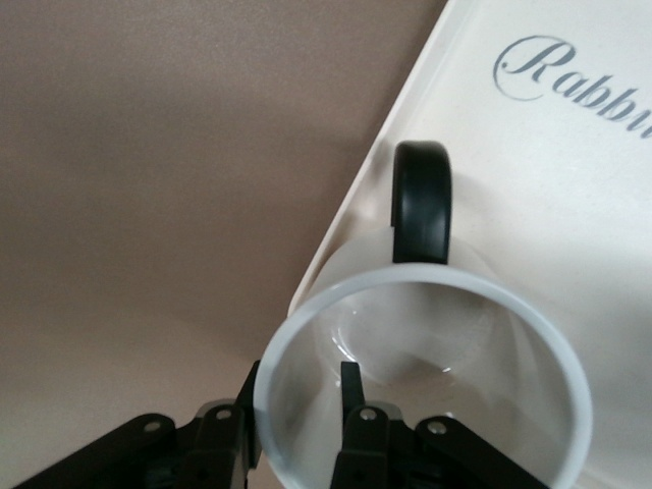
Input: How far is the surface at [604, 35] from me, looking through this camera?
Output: 6.0 inches
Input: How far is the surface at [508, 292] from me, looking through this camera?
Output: 3.9 inches
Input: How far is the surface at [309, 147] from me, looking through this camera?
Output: 7.3 inches
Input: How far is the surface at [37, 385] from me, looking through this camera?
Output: 9.6 inches
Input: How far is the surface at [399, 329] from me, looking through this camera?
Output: 7.7 inches
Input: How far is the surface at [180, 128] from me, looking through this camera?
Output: 7.5 inches
